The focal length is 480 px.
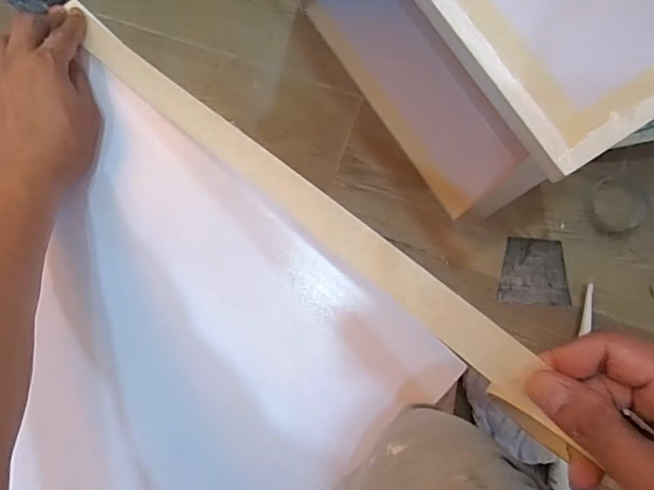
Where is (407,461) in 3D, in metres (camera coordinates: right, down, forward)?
(0.041, 0.112, 0.249)

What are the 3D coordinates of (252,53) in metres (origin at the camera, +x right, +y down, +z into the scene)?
(-0.124, -0.318, 0.785)

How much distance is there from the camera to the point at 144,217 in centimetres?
39.6

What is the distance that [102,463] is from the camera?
0.380 metres

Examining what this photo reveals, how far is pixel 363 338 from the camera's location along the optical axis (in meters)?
0.374

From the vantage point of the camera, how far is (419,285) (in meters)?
0.263

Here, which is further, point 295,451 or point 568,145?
point 295,451

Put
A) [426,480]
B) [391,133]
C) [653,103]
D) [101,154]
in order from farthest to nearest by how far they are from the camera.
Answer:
[391,133] > [101,154] > [653,103] > [426,480]

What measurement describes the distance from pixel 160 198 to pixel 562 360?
0.314 m

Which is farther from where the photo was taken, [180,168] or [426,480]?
[180,168]

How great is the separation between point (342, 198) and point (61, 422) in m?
0.488

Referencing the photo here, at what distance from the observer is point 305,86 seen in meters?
0.759

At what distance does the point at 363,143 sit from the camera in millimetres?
753

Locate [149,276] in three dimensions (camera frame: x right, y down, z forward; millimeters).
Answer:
(-146, 26, 391)

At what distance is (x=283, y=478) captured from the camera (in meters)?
0.374

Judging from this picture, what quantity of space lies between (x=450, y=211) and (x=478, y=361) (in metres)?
0.498

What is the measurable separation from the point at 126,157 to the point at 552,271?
1.993ft

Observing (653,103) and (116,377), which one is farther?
(116,377)

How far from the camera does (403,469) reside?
9.64 inches

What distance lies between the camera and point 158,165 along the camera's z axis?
39.7 cm

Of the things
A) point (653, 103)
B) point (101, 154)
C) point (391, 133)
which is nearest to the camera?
point (653, 103)

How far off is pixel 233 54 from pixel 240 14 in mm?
75

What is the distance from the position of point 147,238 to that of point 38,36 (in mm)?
182
